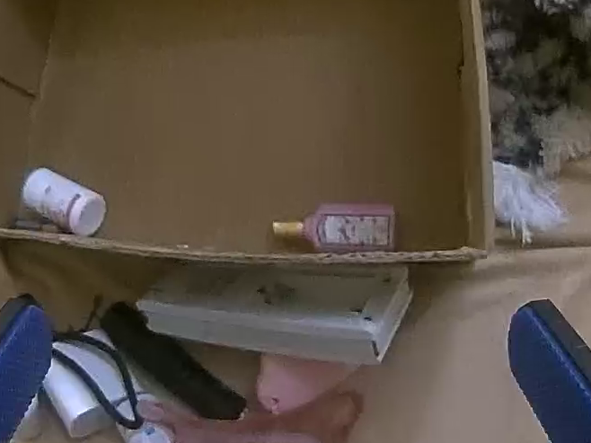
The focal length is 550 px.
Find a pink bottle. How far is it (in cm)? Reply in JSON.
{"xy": [348, 229], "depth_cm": 26.7}
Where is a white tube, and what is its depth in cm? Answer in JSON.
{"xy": [78, 394], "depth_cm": 22.7}
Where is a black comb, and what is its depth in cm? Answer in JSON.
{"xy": [172, 362], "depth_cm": 25.1}
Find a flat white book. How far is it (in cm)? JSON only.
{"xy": [280, 313], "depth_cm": 22.2}
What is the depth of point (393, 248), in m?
0.260
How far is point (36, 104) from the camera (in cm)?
35.6
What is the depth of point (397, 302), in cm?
21.5
